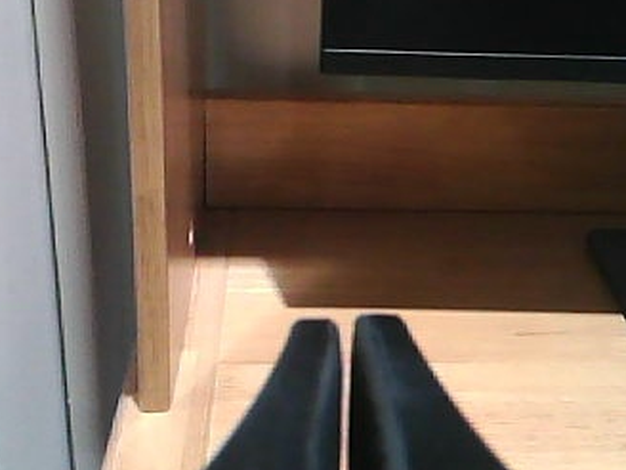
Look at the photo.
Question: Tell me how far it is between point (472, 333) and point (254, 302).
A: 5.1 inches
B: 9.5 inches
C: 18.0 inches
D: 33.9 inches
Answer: A: 5.1 inches

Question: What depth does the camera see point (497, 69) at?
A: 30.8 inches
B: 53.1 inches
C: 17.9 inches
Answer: C: 17.9 inches

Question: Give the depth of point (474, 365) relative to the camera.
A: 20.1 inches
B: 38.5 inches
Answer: A: 20.1 inches

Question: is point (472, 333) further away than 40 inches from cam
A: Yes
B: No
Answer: B: No

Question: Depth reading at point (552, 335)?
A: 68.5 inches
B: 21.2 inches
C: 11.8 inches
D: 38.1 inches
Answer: B: 21.2 inches

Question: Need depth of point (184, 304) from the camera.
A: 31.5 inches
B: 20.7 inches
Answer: B: 20.7 inches

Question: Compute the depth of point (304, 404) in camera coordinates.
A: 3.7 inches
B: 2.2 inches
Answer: A: 3.7 inches

